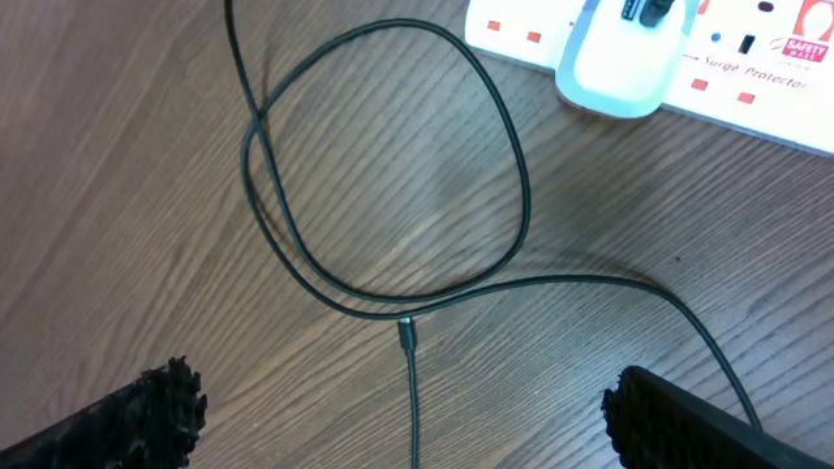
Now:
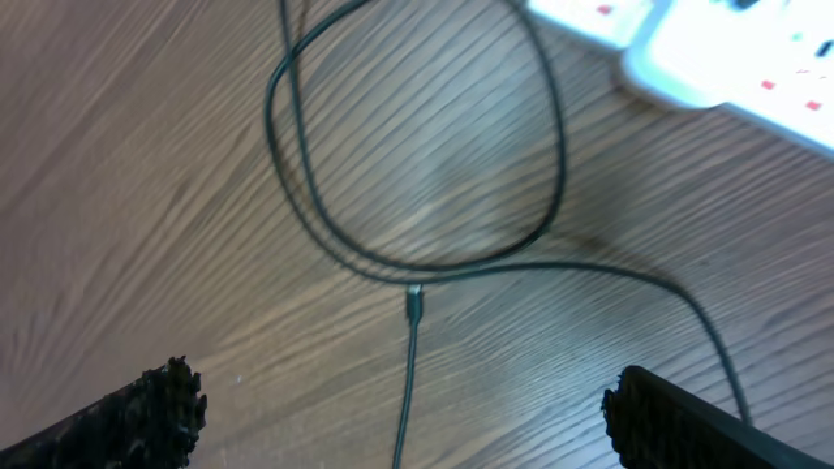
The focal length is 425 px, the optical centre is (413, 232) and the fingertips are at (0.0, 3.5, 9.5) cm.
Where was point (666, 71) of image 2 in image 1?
[597, 90]
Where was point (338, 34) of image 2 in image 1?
[298, 91]
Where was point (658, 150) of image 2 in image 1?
[614, 157]
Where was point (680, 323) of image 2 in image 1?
[666, 320]
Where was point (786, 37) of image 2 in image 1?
[705, 39]
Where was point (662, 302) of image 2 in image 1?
[644, 302]
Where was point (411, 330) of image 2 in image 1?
[408, 360]
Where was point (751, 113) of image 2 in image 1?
[692, 112]
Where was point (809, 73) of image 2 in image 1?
[737, 69]
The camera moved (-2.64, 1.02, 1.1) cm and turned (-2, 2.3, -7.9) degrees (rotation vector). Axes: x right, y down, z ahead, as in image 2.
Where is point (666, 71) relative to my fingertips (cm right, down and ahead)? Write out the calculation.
Same point in image 1: (597, 90)
Lens distortion: small
With the camera's turn undone = (597, 90) rotated by (2, -2.3, 7.9) degrees = (598, 101)
Parallax in x = 598 − 666 = -68 px
Pixels from centre = 598 − 413 = 185 px
Depth = (focal length × move right − pixels from centre × move ahead) ÷ parallax = (425 × (-2.64) − 185 × 1.1) ÷ (-68) = (-1122 − 203.5) ÷ (-68) = -1325.5 ÷ (-68) = 19.5 cm
Right of the camera ≈ 11.8 cm
Down from the camera ≈ -7.5 cm
Offset = (right, down, depth) − fingertips = (11.8, -7.5, 19.5) − (0.0, 3.5, 9.5) = (11.8, -11.0, 10.0) cm
If I closed now, would that point be between the fingertips? no
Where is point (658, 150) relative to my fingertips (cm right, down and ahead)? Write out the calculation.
Same point in image 1: (614, 157)
Lens distortion: small
With the camera's turn undone = (614, 157) rotated by (2, -2.3, 7.9) degrees = (604, 170)
Parallax in x = 604 − 658 = -54 px
Pixels from centre = 604 − 413 = 191 px
Depth = (focal length × move right − pixels from centre × move ahead) ÷ parallax = (425 × (-2.64) − 191 × 1.1) ÷ (-54) = (-1122 − 210.1) ÷ (-54) = -1332.1 ÷ (-54) = 24.7 cm
Right of the camera ≈ 14.5 cm
Down from the camera ≈ -4.8 cm
Offset = (right, down, depth) − fingertips = (14.5, -4.8, 24.7) − (0.0, 3.5, 9.5) = (14.5, -8.3, 15.2) cm
If I closed now, would that point be between the fingertips? no
